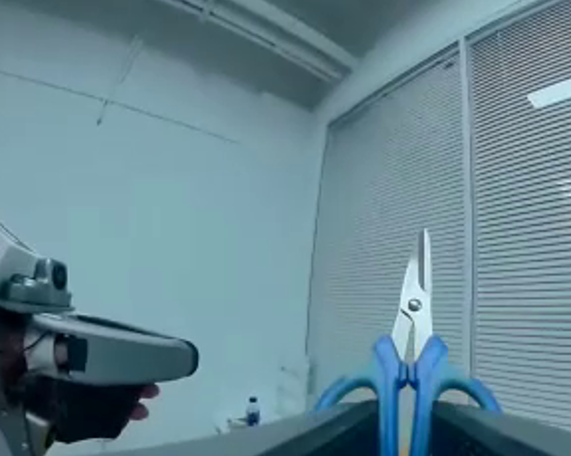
1. Determine whether the point at column 371, row 234 is located at a distance greater than 0.9 metres from the camera.
Yes.
2. Tell me the distance from the viewpoint to the point at column 514, row 106. Give it in metres.
About 0.82 metres.
3. Answer this for the image: the point at column 179, row 294 closer to the camera than the point at column 445, row 151?
No.
4. how far away is the point at column 155, row 367 from the camera in this shot
Give it in metres.
About 0.18 metres.
5. How much further away from here is the point at column 173, row 270 than the point at column 377, row 223 (metres)?
About 0.44 metres.
6. Please compute the straight-line distance between the point at column 445, row 151 and the point at column 155, row 367. Give it in metres.
About 1.23 metres.
7. If you stretched a string from the point at column 514, row 106 straight to the point at column 179, row 294, how long would it be (metres)?
About 1.91 metres.
8. How far is the point at column 173, row 270 to the point at column 377, row 223 (metres)?
About 1.20 metres.
